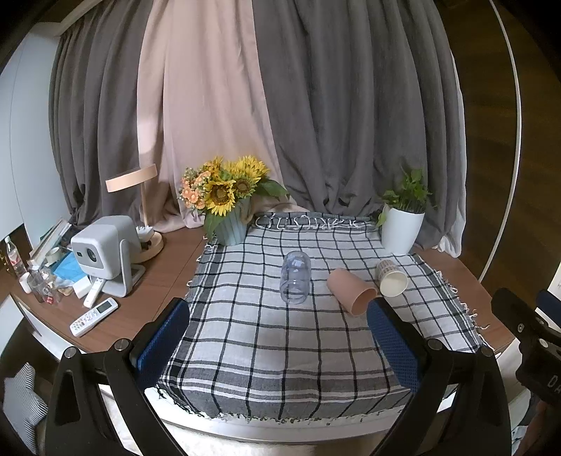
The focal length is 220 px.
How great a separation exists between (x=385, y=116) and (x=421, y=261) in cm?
49.3

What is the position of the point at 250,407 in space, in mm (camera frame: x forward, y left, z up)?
(286, 47, -291)

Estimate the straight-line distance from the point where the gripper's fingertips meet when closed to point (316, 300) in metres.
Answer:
0.370

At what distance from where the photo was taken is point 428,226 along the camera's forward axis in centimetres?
63.3

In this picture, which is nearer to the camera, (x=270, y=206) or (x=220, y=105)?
(x=220, y=105)

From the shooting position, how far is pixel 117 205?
740 millimetres

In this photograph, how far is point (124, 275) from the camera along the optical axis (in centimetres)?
43.9

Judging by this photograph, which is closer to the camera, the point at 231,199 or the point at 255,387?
the point at 255,387

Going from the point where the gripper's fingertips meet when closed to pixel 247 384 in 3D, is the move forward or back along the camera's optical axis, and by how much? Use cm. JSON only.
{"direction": "forward", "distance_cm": 16.5}

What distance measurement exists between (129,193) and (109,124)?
0.325m

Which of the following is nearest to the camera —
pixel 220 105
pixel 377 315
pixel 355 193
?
pixel 377 315

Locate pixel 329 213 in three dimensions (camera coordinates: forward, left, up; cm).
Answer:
(78.8, -19.1, 9.4)

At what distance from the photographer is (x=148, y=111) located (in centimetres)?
56.6

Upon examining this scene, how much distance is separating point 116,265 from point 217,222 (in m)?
0.293

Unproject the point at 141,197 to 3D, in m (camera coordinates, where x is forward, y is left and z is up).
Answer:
(0.680, 0.511, 0.152)

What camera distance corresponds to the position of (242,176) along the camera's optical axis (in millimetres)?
559

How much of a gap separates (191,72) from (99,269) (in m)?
0.651

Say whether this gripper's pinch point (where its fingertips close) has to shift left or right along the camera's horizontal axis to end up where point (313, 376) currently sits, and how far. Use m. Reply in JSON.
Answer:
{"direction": "right", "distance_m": 0.061}

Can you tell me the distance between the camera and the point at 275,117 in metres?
0.644

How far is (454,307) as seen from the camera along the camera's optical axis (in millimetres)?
396

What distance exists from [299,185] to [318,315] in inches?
19.35

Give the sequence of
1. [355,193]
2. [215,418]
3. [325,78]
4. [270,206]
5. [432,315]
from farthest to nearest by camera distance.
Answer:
[270,206] > [355,193] > [325,78] > [432,315] > [215,418]

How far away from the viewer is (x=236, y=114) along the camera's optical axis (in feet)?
1.990

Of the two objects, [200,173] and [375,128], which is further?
[375,128]

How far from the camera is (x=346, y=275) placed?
45.8 cm

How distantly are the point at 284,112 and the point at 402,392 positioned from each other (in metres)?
0.789

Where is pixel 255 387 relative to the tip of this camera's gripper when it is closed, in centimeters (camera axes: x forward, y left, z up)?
(15.9, 3.7, -21.0)
